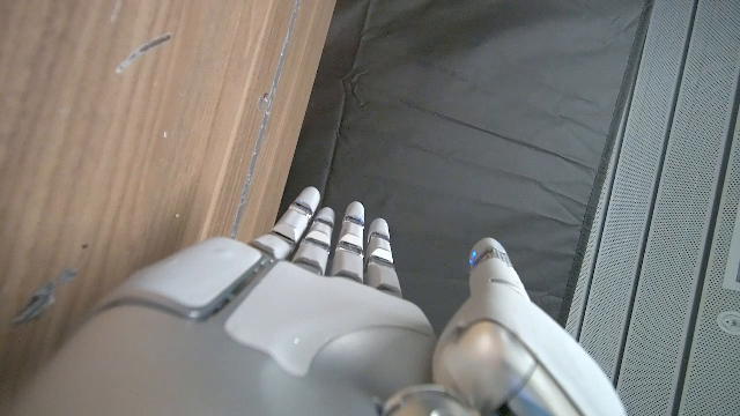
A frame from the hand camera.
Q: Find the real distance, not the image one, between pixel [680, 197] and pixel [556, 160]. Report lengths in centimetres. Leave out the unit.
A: 93.2
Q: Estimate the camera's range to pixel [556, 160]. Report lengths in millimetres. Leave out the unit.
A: 714
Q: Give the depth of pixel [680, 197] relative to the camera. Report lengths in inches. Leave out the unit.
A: 44.3
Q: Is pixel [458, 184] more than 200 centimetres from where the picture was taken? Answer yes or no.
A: No
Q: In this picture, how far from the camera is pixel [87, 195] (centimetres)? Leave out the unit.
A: 11.0
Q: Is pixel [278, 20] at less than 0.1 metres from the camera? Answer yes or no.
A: No
